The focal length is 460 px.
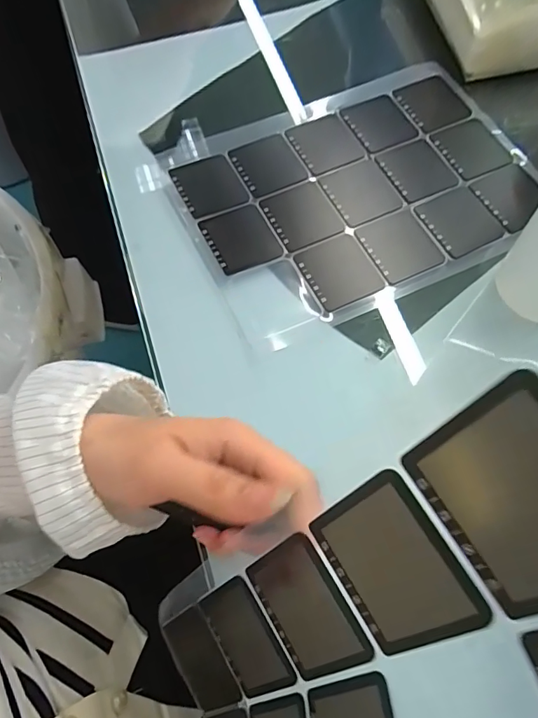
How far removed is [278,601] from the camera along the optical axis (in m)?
0.192

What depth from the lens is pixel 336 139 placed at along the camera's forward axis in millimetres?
426

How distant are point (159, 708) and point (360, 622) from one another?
0.223 metres

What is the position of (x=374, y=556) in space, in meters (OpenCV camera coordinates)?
(0.040, 0.076, 0.161)

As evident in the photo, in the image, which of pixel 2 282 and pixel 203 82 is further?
pixel 2 282

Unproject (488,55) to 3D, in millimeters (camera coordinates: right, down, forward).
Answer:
(182, -242, 444)

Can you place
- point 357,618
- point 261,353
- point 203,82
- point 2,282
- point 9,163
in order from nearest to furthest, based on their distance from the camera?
point 357,618 → point 261,353 → point 203,82 → point 2,282 → point 9,163

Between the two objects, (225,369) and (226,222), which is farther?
(226,222)

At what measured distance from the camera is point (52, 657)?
0.904 feet

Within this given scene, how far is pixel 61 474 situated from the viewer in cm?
19.6

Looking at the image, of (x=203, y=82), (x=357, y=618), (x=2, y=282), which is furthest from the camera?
(x=2, y=282)

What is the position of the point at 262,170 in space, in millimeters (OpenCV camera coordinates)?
(-6, -144, 408)

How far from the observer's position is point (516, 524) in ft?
0.380

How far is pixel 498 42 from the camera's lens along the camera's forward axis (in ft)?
1.435

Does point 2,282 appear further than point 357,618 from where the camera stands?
Yes

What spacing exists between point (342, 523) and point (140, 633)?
0.833 ft

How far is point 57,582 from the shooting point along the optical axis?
34.4 cm

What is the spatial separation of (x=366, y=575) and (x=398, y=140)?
0.379 meters

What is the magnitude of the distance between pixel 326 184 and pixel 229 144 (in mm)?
89

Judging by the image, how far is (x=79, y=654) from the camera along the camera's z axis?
0.929ft

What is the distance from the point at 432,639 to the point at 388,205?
1.077ft

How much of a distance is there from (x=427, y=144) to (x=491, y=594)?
1.294 ft

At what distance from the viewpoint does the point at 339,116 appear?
1.429 ft
